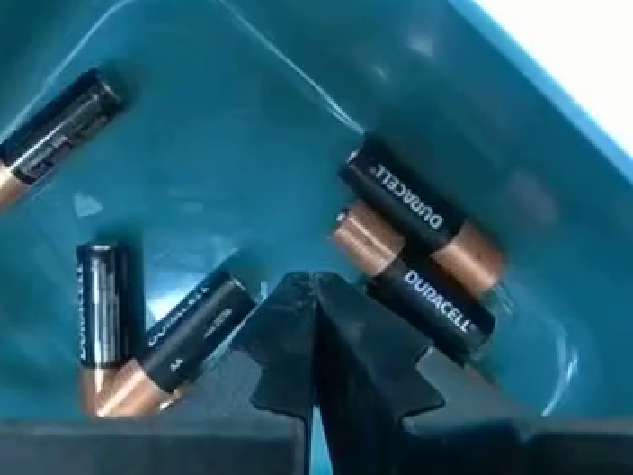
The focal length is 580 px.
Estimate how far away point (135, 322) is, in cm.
16.1
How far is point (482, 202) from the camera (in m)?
0.142
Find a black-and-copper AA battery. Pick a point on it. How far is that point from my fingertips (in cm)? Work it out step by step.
Where the fingertips would meet: pixel (318, 301), depth ~ 11.0 cm
Black-and-copper AA battery: pixel (71, 119), depth ~ 14.8 cm
Ahead = object depth - fingertip depth = 14.8 - 11.0 = 3.8 cm
Right of the fingertips ~ -5.9 cm
Down from the fingertips ~ -3.9 cm
Total distance = sqrt(ahead**2 + right**2 + down**2) = sqrt(3.8**2 + (-5.9)**2 + (-3.9)**2) = 8.0 cm
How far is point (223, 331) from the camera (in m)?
0.154
